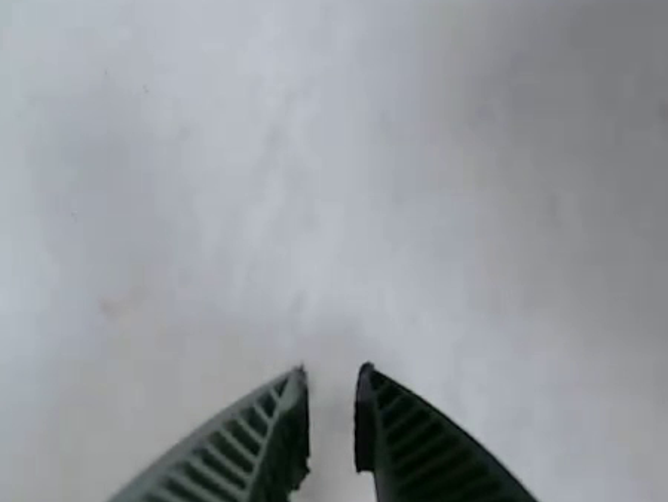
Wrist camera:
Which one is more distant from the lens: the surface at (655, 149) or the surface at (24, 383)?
The surface at (24, 383).

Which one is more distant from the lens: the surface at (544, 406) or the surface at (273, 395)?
The surface at (544, 406).

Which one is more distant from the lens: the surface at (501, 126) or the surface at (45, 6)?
The surface at (45, 6).

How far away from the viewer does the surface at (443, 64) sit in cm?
Around 16.7 cm.

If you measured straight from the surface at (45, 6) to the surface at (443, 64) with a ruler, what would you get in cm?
Around 12.3 cm.

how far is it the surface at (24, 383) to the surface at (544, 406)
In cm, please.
Around 12.8 cm.

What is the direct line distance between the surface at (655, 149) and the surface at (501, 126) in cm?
Around 3.4 cm.

